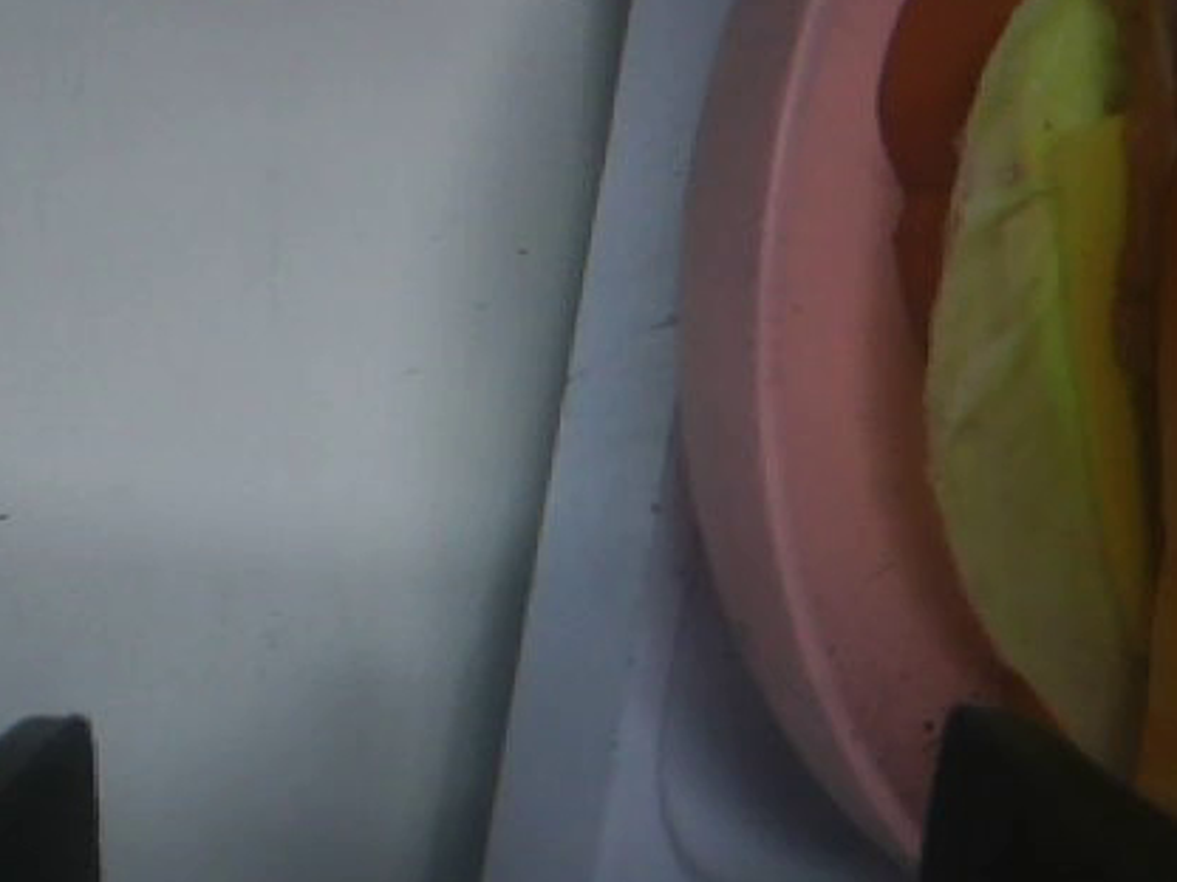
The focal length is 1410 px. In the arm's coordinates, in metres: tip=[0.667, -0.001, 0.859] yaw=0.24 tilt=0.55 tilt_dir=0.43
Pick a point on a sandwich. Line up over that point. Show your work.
Sandwich: pixel (1135, 337)
Spot straight below the gripper: (118, 493)
Error right in the picture ≈ 0.125 m
Error up in the picture ≈ 0.025 m
Picture right, in the arm's axes = (cos(yaw), sin(yaw)) = (cos(0.24), sin(0.24)) = (0.971, 0.238)
Picture up, in the arm's axes = (-sin(yaw), cos(yaw)) = (-0.238, 0.971)
Move = error right × picture right + error up × picture up = 0.125 × (0.971, 0.238) + 0.025 × (-0.238, 0.971) = (0.115, 0.054) m
New position = tip + move = (0.667, -0.001) + (0.115, 0.054) = (0.782, 0.053) m
Distance to move = √(0.115² + 0.054²) = 0.127 m
Already lined up (within 0.02 m)? 0.127 ≥ 0.02, so no
